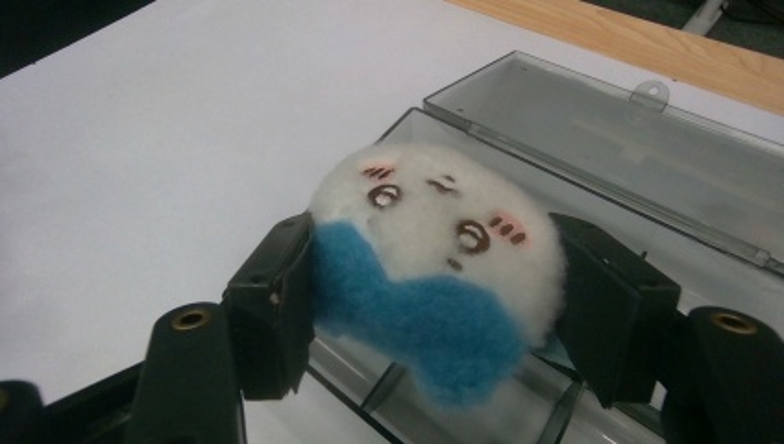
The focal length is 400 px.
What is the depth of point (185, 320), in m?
0.064
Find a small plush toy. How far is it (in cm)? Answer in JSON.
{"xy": [439, 256], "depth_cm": 6.9}
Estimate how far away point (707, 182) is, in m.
0.217
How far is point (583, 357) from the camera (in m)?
0.076
